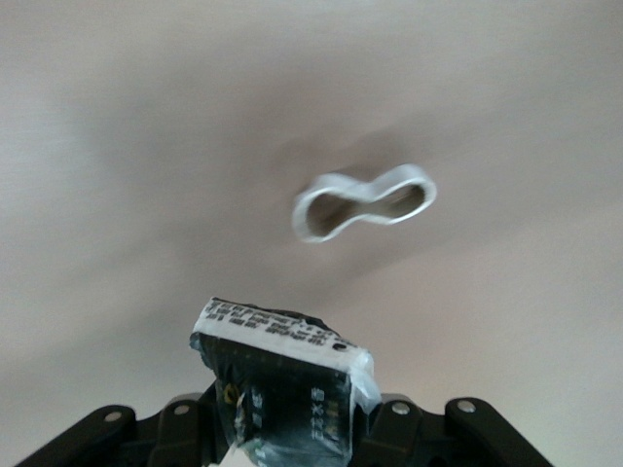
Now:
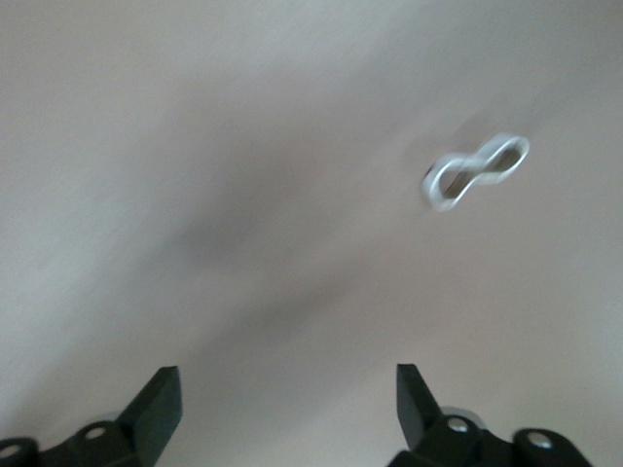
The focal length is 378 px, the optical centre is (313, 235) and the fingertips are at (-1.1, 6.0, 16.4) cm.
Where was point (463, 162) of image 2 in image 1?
[347, 191]
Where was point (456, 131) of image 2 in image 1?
[348, 146]
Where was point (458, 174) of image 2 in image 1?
[341, 203]
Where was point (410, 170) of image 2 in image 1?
[281, 181]
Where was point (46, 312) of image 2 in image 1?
out of view
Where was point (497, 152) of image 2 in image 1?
[396, 188]
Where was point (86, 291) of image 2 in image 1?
out of view
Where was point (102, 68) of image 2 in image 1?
out of view
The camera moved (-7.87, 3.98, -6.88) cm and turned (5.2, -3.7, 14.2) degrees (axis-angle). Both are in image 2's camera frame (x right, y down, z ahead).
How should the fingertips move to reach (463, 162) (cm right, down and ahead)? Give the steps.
Same point in image 1: (347, 191)
Lens distortion: small
Corrected for the turn = (347, 191) rotated by (-5.2, 3.7, -14.2) degrees = (364, 215)
Disparity in x = 364 - 463 = -99 px
Pixels from centre = 364 - 313 = 51 px
Depth = (focal length * move right - pixels from centre * move ahead) / disparity = (378 * (-7.87) - 51 * (-6.88)) / (-99) = (-2974.86 - (-350.88)) / (-99) = -2623.98 / (-99) = 26.5 cm
Right of the camera = (x - centre x) * depth / focal length = (463 - 313) * 26.5 / 378 = 10.5 cm
Down from the camera = (y - centre y) * depth / focal length = (162 - 235) * 26.5 / 378 = -5.1 cm
From the fingertips = (right, down, depth) - fingertips = (10.5, -5.1, 26.5) - (-1.1, 6.0, 16.4) = (11.6, -11.1, 10.1) cm
Would the fingertips close on that exact spot? no
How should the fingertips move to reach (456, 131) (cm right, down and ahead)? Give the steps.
Same point in image 1: (348, 146)
Lens distortion: small
Corrected for the turn = (348, 146) rotated by (-5.2, 3.7, -14.2) degrees = (353, 172)
Disparity in x = 353 - 456 = -103 px
Pixels from centre = 353 - 313 = 40 px
Depth = (focal length * move right - pixels from centre * move ahead) / disparity = (378 * (-7.87) - 40 * (-6.88)) / (-103) = (-2974.86 - (-275.2)) / (-103) = -2699.66 / (-103) = 26.2 cm
Right of the camera = (x - centre x) * depth / focal length = (456 - 313) * 26.2 / 378 = 9.9 cm
Down from the camera = (y - centre y) * depth / focal length = (131 - 235) * 26.2 / 378 = -7.2 cm
From the fingertips = (right, down, depth) - fingertips = (9.9, -7.2, 26.2) - (-1.1, 6.0, 16.4) = (11.0, -13.2, 9.8) cm
Would the fingertips close on that exact spot? no
